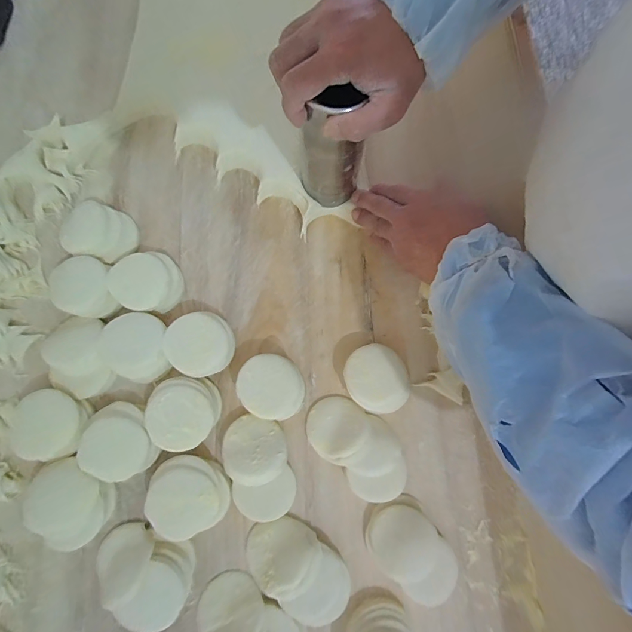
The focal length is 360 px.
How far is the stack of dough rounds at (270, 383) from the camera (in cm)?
35.9
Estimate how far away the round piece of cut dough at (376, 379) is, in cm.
36.8
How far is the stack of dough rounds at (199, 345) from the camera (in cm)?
36.3
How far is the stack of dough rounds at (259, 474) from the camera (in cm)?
34.2
